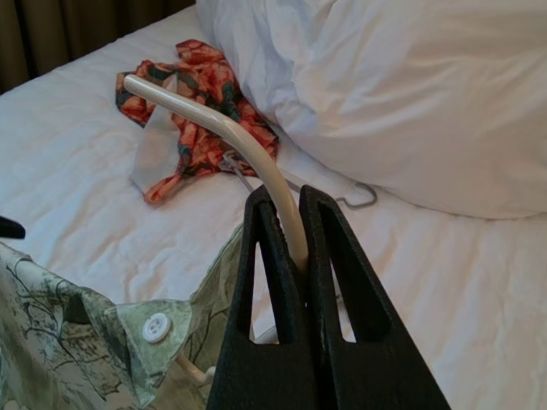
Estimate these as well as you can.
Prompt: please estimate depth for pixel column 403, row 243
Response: about 31.9 in

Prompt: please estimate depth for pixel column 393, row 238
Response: about 32.1 in

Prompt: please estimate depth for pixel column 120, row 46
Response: about 43.8 in

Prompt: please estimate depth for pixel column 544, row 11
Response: about 29.7 in

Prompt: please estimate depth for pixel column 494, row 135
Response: about 31.4 in

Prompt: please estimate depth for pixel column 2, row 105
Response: about 35.9 in

